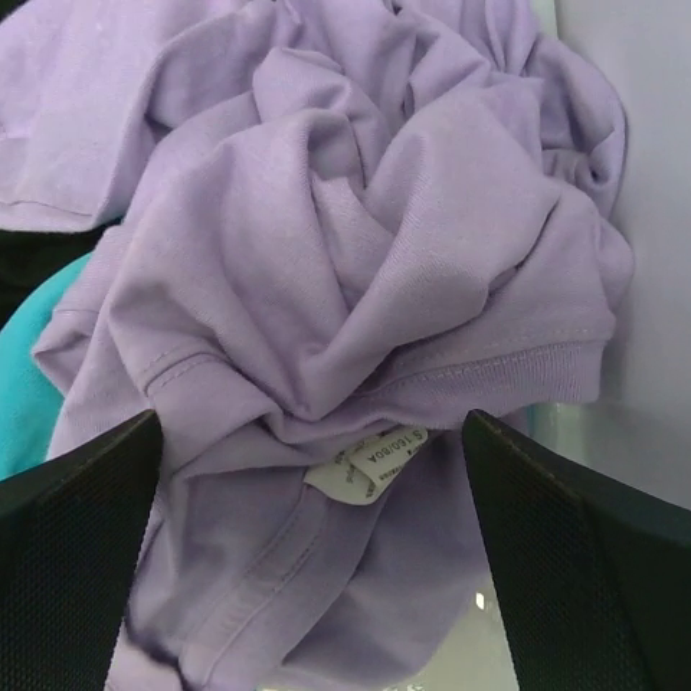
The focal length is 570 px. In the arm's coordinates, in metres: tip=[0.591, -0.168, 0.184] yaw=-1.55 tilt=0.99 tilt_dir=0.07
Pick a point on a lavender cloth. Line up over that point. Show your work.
Lavender cloth: pixel (366, 244)
Spot straight below the gripper: (311, 424)
Error right in the image ≈ 0.014 m
Error up in the image ≈ 0.044 m
Image right, in the arm's axes = (cos(yaw), sin(yaw)) = (cos(-1.55), sin(-1.55)) = (0.021, -1.000)
Image up, in the arm's axes = (-sin(yaw), cos(yaw)) = (1.000, 0.021)
Move = error right × image right + error up × image up = 0.014 × (0.021, -1.000) + 0.044 × (1.000, 0.021) = (0.044, -0.013) m
New position = tip + move = (0.591, -0.168) + (0.044, -0.013) = (0.635, -0.181) m
Distance to move = √(0.044² + (-0.013)²) = 0.046 m
Lined up before moving (within 0.02 m)? 0.046 ≥ 0.02, so no
